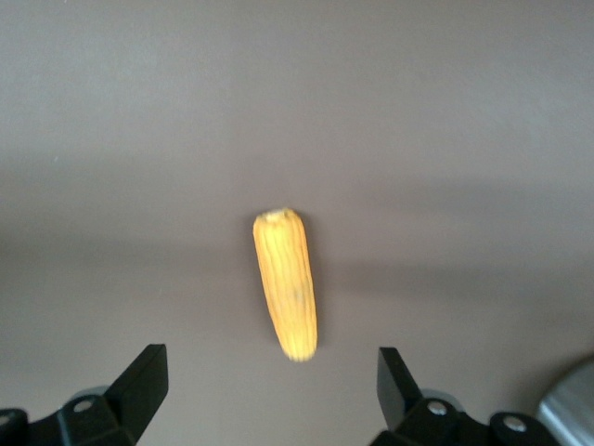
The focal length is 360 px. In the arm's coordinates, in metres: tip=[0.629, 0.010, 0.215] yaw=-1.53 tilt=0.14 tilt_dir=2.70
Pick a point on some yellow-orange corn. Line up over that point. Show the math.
Yellow-orange corn: pixel (279, 232)
Where the gripper would land: (297, 244)
Error right in the image ~ -0.016 m
Error up in the image ~ 0.013 m
Image right, in the arm's axes = (cos(yaw), sin(yaw)) = (cos(-1.53), sin(-1.53)) = (0.041, -0.999)
Image up, in the arm's axes = (-sin(yaw), cos(yaw)) = (0.999, 0.041)
Move = error right * image right + error up * image up = -0.016 * (0.041, -0.999) + 0.013 * (0.999, 0.041) = (0.012, 0.017) m
Goal = tip + move = (0.629, 0.010) + (0.012, 0.017) = (0.641, 0.027) m
Length of the move = sqrt(0.012**2 + 0.017**2) = 0.021 m
Lined up before the move (within 0.02 m)? 0.021 >= 0.02, so no
